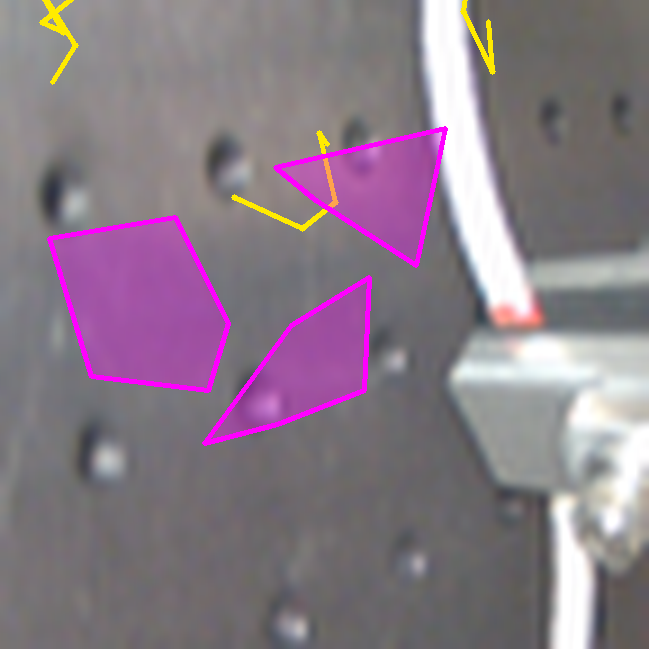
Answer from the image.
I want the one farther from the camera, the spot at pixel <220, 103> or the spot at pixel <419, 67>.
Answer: The farther one is the spot at pixel <419, 67>.
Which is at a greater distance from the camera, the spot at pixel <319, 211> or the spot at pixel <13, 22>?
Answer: The spot at pixel <319, 211> is more distant.
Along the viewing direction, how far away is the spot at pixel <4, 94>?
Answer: Roughly 10.9 centimetres.
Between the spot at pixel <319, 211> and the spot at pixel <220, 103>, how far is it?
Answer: I'd say 2.0 centimetres.
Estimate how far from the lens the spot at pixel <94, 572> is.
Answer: Roughly 11.4 centimetres from the viewpoint.
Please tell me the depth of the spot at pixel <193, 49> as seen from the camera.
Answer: The camera is 12.5 centimetres from the spot at pixel <193, 49>.
